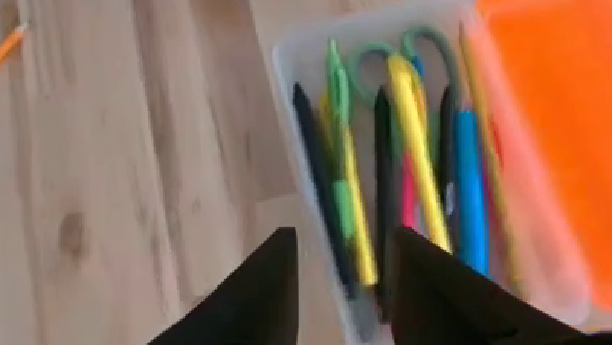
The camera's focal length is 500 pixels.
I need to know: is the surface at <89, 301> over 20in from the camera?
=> no
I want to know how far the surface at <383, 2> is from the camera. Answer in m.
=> 0.359m
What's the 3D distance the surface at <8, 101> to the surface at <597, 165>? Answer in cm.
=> 40.5cm
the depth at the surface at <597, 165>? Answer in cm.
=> 31.1cm
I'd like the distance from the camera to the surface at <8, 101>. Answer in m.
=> 0.353m
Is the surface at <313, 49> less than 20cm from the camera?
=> no
